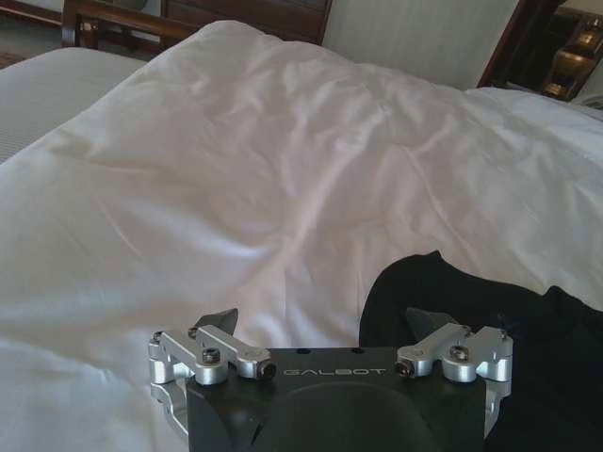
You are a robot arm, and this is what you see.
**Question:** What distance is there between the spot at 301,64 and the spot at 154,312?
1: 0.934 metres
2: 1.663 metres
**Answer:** 1

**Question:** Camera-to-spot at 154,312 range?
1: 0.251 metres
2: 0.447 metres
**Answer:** 1

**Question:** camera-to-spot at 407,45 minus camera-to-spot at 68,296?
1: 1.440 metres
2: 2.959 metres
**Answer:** 2

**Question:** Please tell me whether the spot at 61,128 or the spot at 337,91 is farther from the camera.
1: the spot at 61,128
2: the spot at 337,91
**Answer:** 2

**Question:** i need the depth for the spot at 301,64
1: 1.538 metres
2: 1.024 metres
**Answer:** 2

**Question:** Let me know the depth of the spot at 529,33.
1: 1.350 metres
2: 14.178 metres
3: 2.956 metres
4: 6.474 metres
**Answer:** 3

